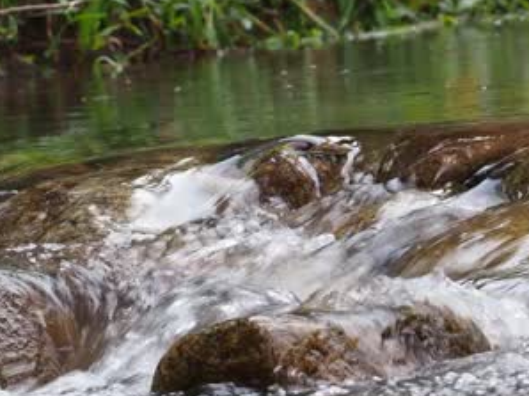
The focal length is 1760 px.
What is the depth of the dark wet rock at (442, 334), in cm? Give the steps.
Opposite edges: (383, 346), (482, 329)
Physical span ≈ 16.5 cm
Span in pixels = √((482 − 383)² + (346 − 329)²) = 100 px
Distance = focal length × physical span ÷ span in pixels = 1760 × 16.5 ÷ 100 = 290.4 cm
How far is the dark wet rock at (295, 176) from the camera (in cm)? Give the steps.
Opposite edges: (257, 188), (356, 146)
Physical span ≈ 24.6 cm
Span in pixels = √((356 − 257)² + (188 − 146)²) = 108 px
Distance = focal length × physical span ÷ span in pixels = 1760 × 24.6 ÷ 108 = 400.9 cm
